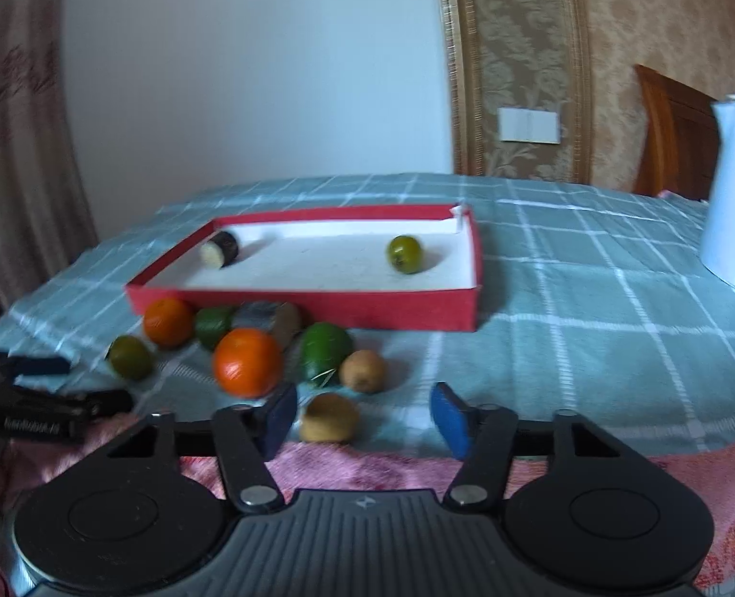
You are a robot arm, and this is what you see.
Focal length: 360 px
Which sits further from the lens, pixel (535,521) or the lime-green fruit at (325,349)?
lime-green fruit at (325,349)

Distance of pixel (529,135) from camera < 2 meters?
Yes.

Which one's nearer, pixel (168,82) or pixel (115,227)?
pixel (168,82)

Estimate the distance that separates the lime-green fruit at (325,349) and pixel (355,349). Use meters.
0.022

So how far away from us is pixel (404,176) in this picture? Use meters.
0.667

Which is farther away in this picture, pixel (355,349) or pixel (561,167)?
pixel (561,167)

